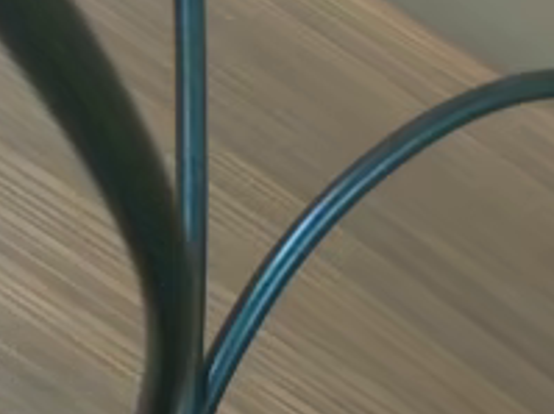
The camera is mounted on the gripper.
the point at <513, 195> camera range (m) = 0.289
the point at <15, 98> camera depth (m) = 0.228
the point at <226, 23> camera range (m) = 0.281
the point at <282, 390> z distance from camera (m) = 0.212
farther target (the point at <393, 370>, the point at <449, 234>) = point at <449, 234>
